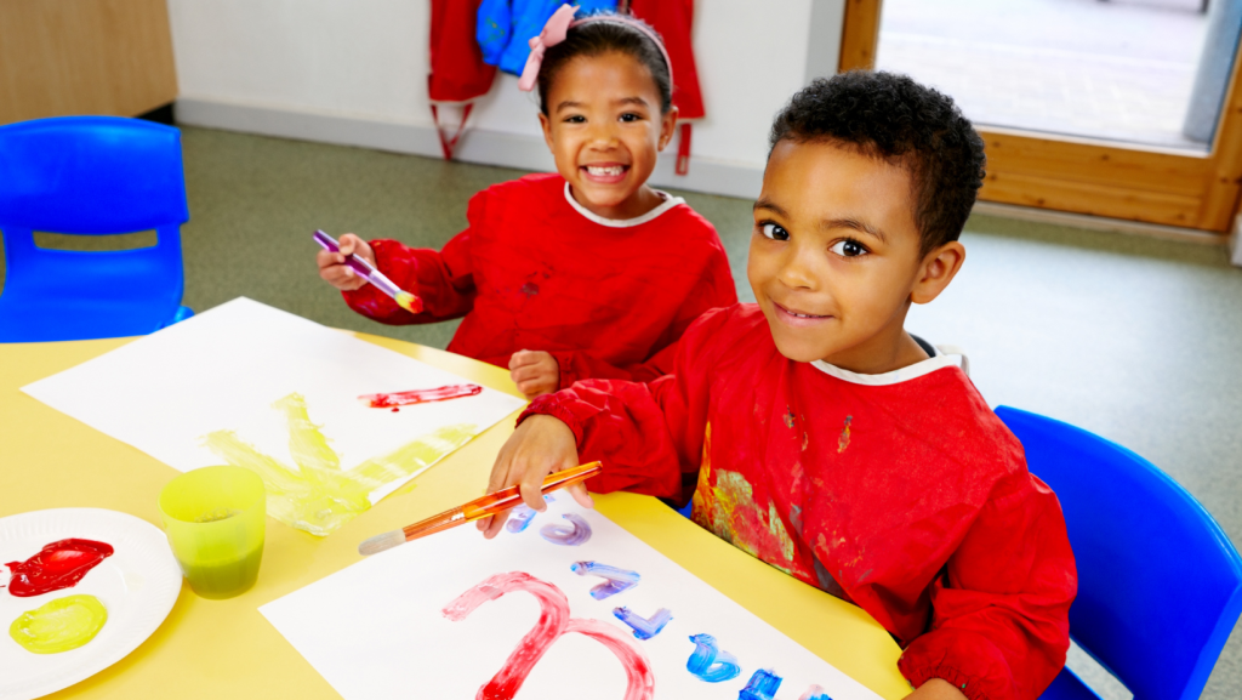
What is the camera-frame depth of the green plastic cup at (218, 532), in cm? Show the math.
Edge pixels: (213, 465), (213, 599)
Real span across the line of sight ≈ 10.0 cm
Span in the image = 599 - 465 = 134 px
Focal length ≈ 930 px
Depth = focal length × real span / span in the image = 930 × 10.0 / 134 = 69.4 cm
